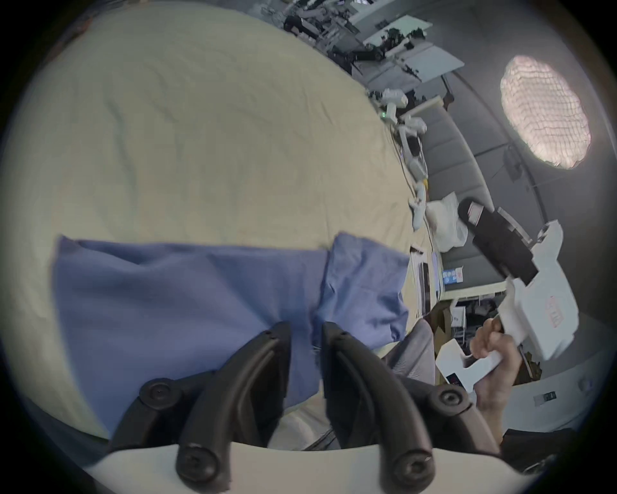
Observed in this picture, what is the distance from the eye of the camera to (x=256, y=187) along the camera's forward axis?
0.18 meters

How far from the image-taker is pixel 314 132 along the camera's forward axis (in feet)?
0.88

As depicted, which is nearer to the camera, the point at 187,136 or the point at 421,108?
the point at 187,136

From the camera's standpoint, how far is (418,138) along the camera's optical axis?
2.275 ft

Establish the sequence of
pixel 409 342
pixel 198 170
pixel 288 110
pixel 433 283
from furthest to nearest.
pixel 433 283
pixel 409 342
pixel 288 110
pixel 198 170

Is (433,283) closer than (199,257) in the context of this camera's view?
No

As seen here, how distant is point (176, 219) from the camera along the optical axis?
0.12 metres

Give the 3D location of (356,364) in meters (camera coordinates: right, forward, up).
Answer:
(0.020, 0.065, -0.049)

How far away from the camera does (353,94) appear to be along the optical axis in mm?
521

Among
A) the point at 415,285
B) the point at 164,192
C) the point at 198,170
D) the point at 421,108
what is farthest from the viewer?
the point at 421,108

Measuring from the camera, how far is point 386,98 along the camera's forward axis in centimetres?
66.8

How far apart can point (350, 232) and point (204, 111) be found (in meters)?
0.26

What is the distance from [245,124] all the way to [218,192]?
10.3 centimetres

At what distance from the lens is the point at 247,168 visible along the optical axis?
0.566 ft

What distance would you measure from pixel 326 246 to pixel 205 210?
0.477ft

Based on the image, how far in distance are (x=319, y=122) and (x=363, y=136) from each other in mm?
197

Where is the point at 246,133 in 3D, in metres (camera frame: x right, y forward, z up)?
(-0.073, 0.178, 0.133)

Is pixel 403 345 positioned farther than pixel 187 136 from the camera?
Yes

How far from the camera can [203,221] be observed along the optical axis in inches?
5.32

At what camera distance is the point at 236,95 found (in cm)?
17.5

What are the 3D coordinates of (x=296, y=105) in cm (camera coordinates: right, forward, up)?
(-2.1, 25.7, 25.0)

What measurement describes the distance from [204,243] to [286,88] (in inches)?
12.55

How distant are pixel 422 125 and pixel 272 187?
42.59 inches
